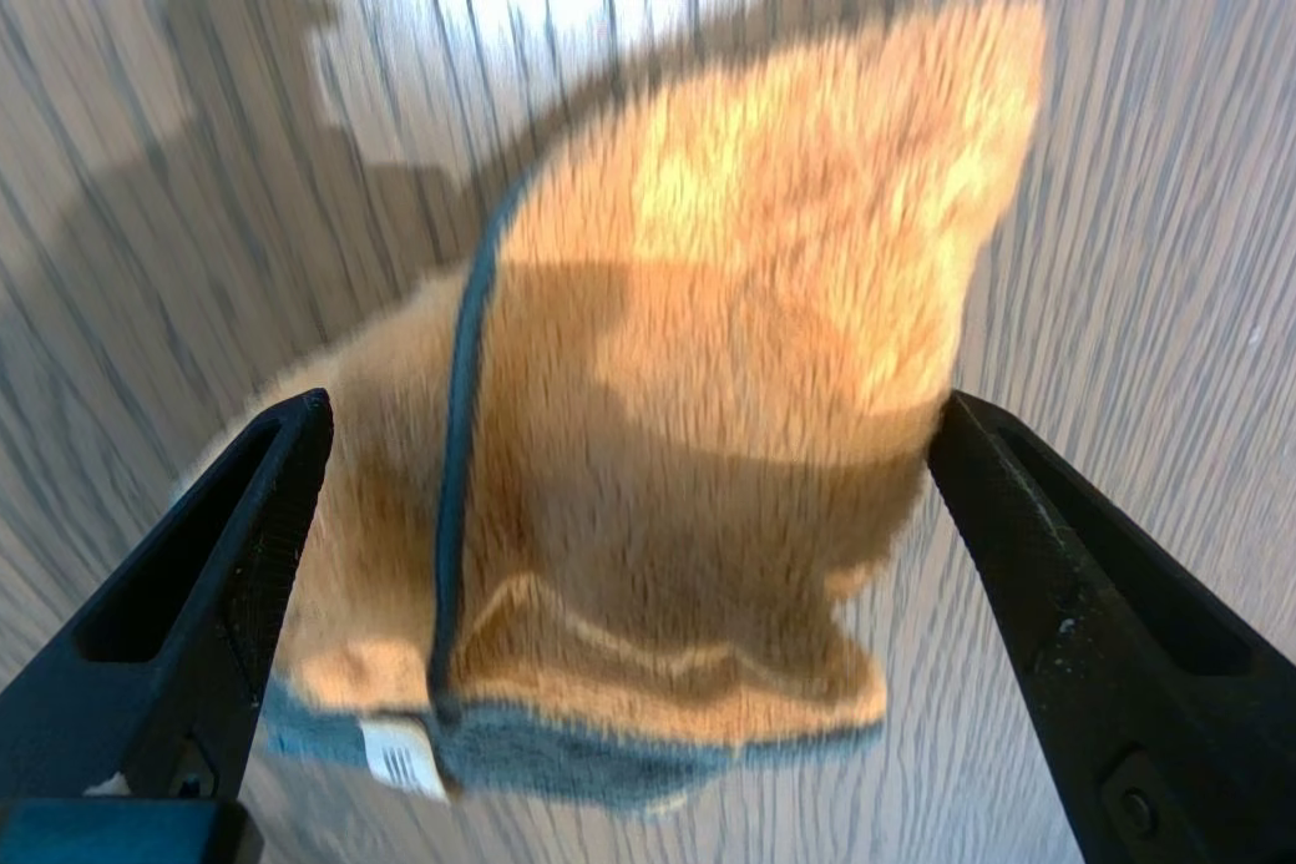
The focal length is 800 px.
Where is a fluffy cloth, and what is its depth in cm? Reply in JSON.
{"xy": [747, 232], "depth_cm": 11.7}
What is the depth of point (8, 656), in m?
0.170
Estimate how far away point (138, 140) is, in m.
0.119
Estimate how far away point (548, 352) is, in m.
0.123
